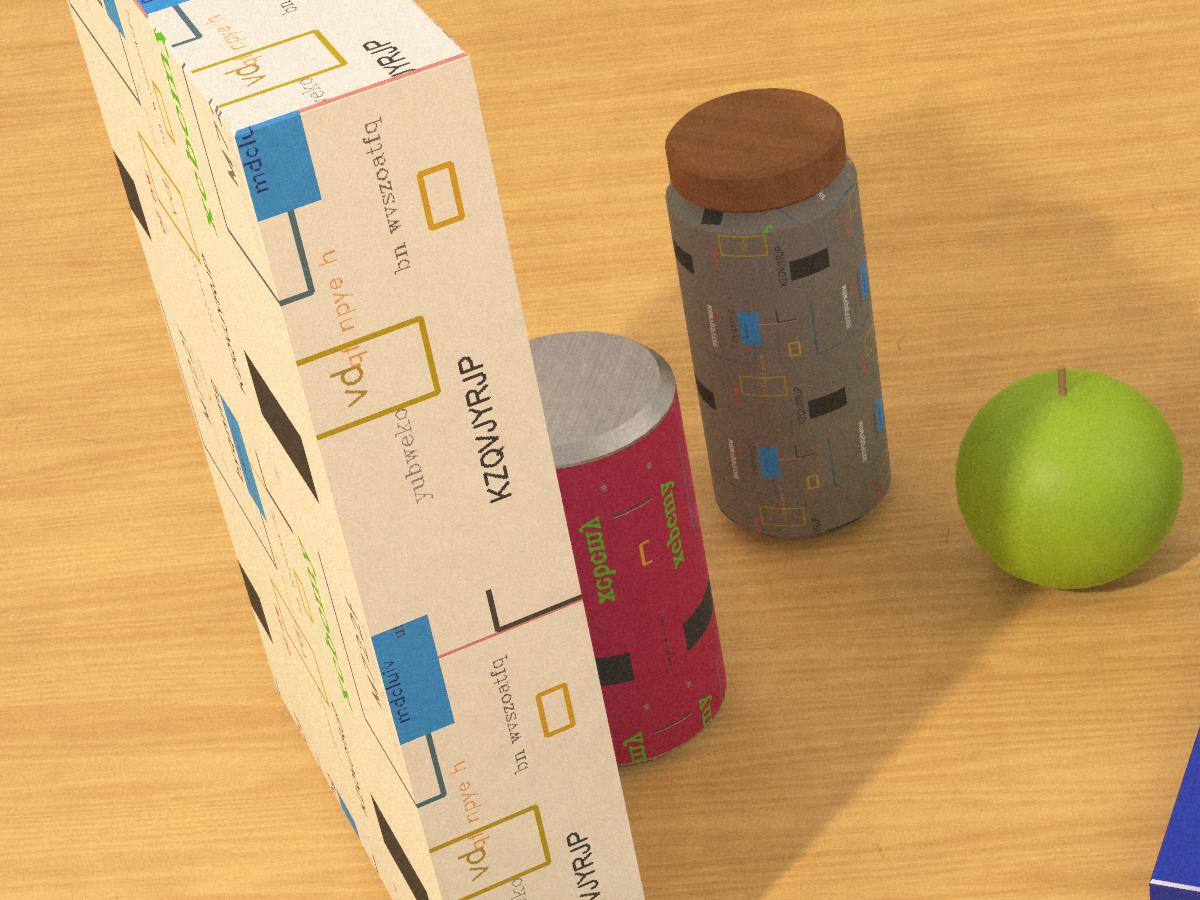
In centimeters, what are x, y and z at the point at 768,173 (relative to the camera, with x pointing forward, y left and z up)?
(77.9, -5.1, 8.4)

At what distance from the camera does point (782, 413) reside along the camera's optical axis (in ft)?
2.71

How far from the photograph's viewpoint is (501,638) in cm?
61.9

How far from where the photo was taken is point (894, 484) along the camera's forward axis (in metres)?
0.88

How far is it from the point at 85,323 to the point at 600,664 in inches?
15.08

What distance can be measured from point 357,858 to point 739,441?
18.6 centimetres

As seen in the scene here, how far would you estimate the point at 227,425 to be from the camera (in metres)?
0.71

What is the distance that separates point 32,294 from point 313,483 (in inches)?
20.37

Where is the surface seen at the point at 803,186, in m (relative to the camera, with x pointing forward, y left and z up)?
(0.784, -0.062, 0.080)

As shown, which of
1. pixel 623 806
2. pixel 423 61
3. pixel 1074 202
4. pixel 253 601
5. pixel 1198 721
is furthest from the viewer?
pixel 1074 202

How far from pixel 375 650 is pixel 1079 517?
0.27 m

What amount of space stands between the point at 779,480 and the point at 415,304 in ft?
0.98

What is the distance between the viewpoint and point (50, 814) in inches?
31.89

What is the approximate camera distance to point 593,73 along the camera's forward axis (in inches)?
45.85

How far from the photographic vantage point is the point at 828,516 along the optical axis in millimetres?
851

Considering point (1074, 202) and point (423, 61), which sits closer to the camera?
point (423, 61)

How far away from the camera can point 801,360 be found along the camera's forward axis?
32.08 inches

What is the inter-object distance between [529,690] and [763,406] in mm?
220

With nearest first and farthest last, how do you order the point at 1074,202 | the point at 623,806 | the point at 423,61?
the point at 423,61 < the point at 623,806 < the point at 1074,202

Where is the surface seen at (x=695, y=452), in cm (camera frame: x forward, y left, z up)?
(91.4, -3.4, -0.1)

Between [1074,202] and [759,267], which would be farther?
[1074,202]

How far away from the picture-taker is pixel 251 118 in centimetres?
53.0
